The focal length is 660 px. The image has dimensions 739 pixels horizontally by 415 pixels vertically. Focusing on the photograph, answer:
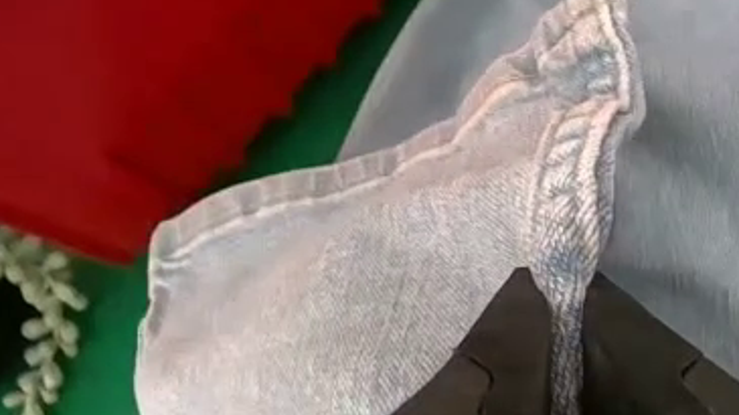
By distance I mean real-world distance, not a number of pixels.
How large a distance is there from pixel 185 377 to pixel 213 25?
12.6 cm

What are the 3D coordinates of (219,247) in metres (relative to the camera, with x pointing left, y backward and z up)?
(0.049, -0.233, -0.014)

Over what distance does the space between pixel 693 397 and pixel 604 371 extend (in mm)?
13

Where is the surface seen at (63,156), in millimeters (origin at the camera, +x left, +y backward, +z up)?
(104, -245, 18)

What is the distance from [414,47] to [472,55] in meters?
0.03

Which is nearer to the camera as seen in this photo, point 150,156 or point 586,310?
point 586,310

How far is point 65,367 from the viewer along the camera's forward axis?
31.3 centimetres

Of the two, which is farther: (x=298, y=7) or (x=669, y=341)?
(x=298, y=7)

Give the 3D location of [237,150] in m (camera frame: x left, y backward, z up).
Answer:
(0.057, -0.303, 0.025)

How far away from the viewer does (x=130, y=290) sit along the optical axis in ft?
1.03

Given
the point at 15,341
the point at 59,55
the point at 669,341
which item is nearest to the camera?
the point at 669,341

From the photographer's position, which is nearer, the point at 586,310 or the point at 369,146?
the point at 586,310

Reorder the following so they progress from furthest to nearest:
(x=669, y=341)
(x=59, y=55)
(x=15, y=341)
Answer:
(x=15, y=341), (x=59, y=55), (x=669, y=341)

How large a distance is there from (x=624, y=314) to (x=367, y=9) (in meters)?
0.25

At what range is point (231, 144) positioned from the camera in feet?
0.98

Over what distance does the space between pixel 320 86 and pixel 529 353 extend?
0.847 ft

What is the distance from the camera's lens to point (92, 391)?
0.996 feet

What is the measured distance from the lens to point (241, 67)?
273mm

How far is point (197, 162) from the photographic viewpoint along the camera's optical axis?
0.29 metres

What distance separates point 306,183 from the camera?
0.23 meters

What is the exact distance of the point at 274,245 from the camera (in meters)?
0.22

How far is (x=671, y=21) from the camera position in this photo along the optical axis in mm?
249
